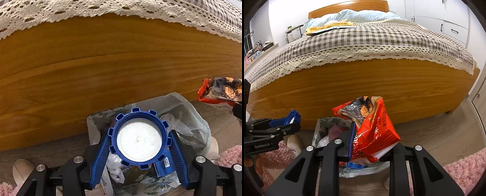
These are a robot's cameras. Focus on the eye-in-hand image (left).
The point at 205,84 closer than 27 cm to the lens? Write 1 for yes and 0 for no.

1

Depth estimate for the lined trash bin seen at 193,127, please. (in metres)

0.315 m.

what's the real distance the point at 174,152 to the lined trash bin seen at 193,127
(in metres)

0.274 m.

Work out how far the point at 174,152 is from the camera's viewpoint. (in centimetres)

8.9 cm.

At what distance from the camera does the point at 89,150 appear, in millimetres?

89 mm.

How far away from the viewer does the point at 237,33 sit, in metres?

0.175 m.

